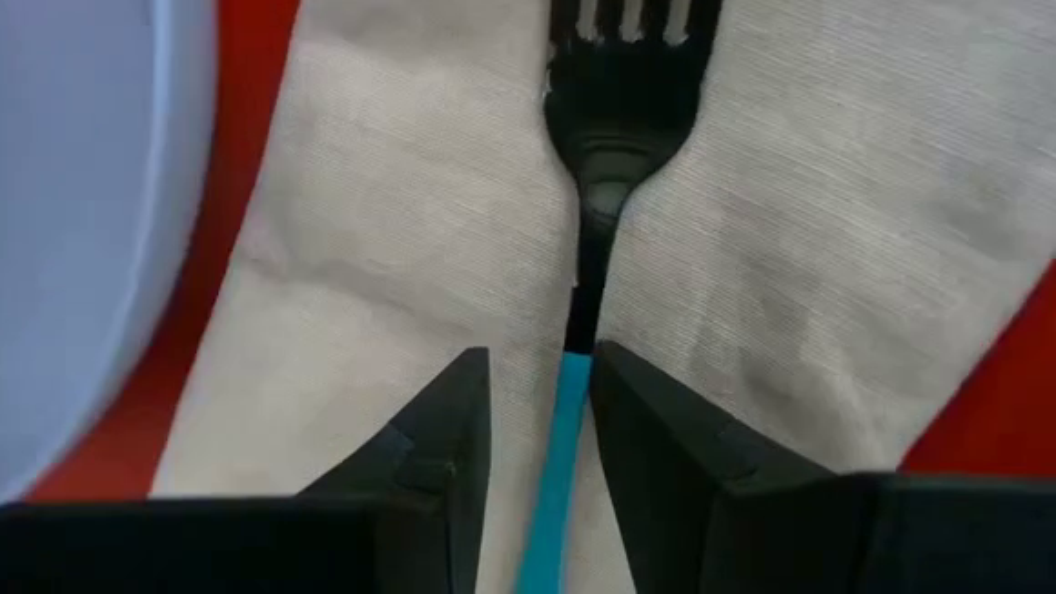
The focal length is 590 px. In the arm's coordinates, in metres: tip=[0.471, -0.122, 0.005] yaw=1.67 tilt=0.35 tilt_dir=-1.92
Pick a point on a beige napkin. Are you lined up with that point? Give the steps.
Beige napkin: pixel (383, 212)
Where the gripper would land: (543, 367)
Error right in the image ≈ -0.026 m
Error up in the image ≈ 0.029 m
Image right, in the arm's axes = (cos(yaw), sin(yaw)) = (cos(1.67), sin(1.67)) = (-0.099, 0.995)
Image up, in the arm's axes = (-sin(yaw), cos(yaw)) = (-0.995, -0.099)
Move = error right × image right + error up × image up = -0.026 × (-0.099, 0.995) + 0.029 × (-0.995, -0.099) = (-0.026, -0.029) m
Target = tip + move = (0.471, -0.122) + (-0.026, -0.029) = (0.445, -0.151) m
Distance to move = √((-0.026)² + (-0.029)²) = 0.039 m
Lined up (within 0.02 m)? 0.039 ≥ 0.02, so no
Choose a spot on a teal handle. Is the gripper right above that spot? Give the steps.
Teal handle: pixel (563, 440)
Where the gripper would land: (543, 367)
Error right in the image ≈ 0.005 m
Error up in the image ≈ -0.011 m
Image right, in the arm's axes = (cos(yaw), sin(yaw)) = (cos(1.67), sin(1.67)) = (-0.099, 0.995)
Image up, in the arm's axes = (-sin(yaw), cos(yaw)) = (-0.995, -0.099)
Move = error right × image right + error up × image up = 0.005 × (-0.099, 0.995) + (-0.011) × (-0.995, -0.099) = (0.010, 0.006) m
Target = tip + move = (0.471, -0.122) + (0.010, 0.006) = (0.481, -0.116) m
Distance to move = √(0.010² + 0.006²) = 0.012 m
Lined up (within 0.02 m)? 0.012 < 0.02, so yes
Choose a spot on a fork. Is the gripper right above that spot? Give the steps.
Fork: pixel (621, 102)
Where the gripper would land: (543, 367)
Error right in the image ≈ 0.013 m
Error up in the image ≈ 0.046 m
Image right, in the arm's axes = (cos(yaw), sin(yaw)) = (cos(1.67), sin(1.67)) = (-0.099, 0.995)
Image up, in the arm's axes = (-sin(yaw), cos(yaw)) = (-0.995, -0.099)
Move = error right × image right + error up × image up = 0.013 × (-0.099, 0.995) + 0.046 × (-0.995, -0.099) = (-0.047, 0.008) m
Target = tip + move = (0.471, -0.122) + (-0.047, 0.008) = (0.424, -0.114) m
Distance to move = √((-0.047)² + 0.008²) = 0.048 m
Lined up (within 0.02 m)? 0.048 ≥ 0.02, so no
